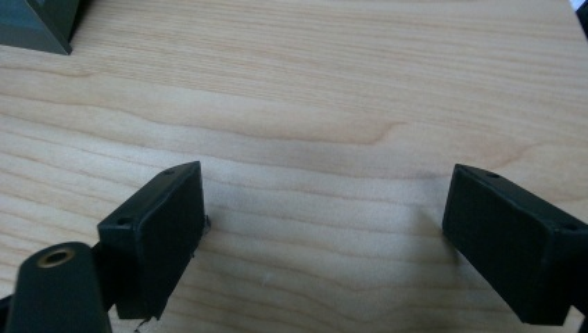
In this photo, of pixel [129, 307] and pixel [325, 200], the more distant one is pixel [325, 200].
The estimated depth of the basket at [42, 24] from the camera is 12.7 centimeters.
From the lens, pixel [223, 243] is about 10.0 centimeters away.
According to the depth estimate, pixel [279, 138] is 12.0 centimeters from the camera.
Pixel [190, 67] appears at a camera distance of 13.7 centimeters.
